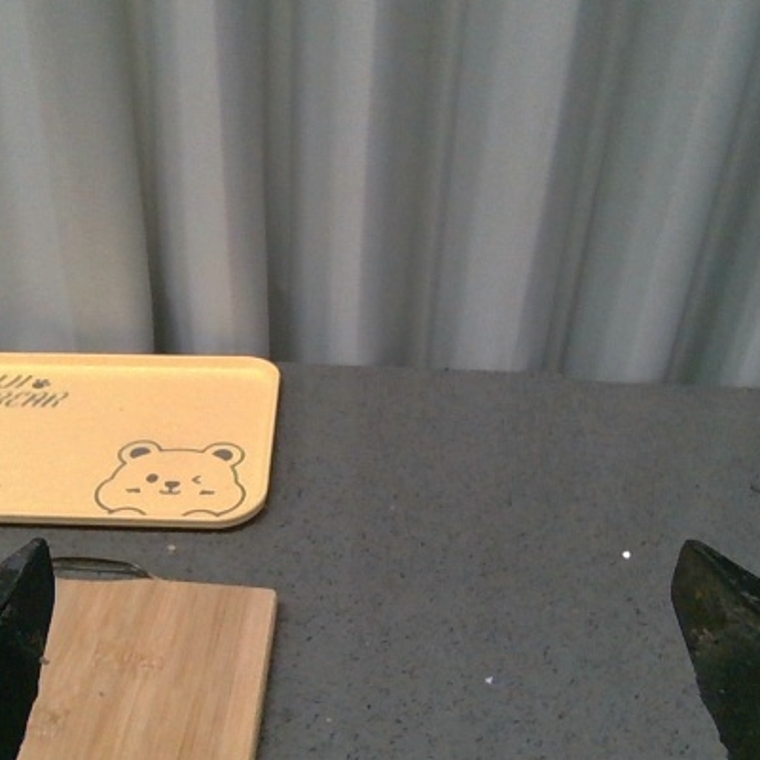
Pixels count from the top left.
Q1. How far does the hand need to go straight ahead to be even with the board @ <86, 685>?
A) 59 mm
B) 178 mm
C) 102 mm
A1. B

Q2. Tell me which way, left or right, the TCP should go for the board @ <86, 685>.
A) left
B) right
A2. A

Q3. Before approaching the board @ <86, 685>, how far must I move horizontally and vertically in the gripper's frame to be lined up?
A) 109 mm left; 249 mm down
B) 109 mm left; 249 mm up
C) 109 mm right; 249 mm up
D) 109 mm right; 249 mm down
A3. A

